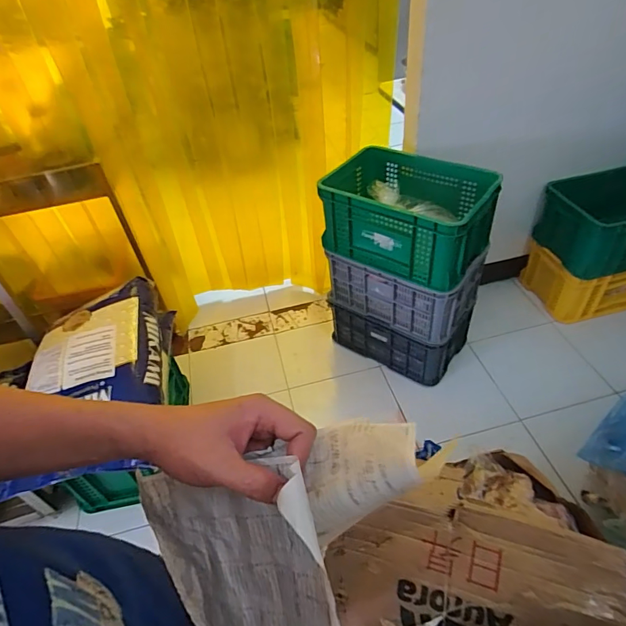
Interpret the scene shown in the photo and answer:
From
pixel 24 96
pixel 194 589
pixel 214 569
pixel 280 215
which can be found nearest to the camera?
pixel 214 569

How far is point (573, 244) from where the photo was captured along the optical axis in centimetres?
156.7

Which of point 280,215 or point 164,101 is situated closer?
point 164,101

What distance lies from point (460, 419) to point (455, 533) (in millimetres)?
729

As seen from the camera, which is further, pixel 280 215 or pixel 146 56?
pixel 280 215

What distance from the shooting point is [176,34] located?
1318 millimetres

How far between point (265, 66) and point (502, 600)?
1550 millimetres

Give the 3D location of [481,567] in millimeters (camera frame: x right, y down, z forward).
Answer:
(325, 490, 842)

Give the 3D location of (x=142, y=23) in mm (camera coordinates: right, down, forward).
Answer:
(-505, -858, 1292)

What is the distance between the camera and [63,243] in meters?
1.601

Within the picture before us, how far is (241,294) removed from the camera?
207.3 centimetres

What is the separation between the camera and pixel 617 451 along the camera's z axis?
102.2cm

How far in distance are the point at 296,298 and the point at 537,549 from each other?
1.401m

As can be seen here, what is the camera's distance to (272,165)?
2047mm

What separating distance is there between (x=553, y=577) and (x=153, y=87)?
172.7 centimetres

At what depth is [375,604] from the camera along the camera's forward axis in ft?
2.872

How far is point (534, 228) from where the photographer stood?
5.711ft

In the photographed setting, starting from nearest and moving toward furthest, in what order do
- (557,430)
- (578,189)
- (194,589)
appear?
(194,589) < (557,430) < (578,189)

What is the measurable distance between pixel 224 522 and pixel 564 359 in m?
1.622

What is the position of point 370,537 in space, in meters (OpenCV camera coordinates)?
(0.120, 0.466, 0.907)

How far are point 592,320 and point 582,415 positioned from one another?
18.48 inches

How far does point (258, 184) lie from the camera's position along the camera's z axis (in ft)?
6.846

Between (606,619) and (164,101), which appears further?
(164,101)
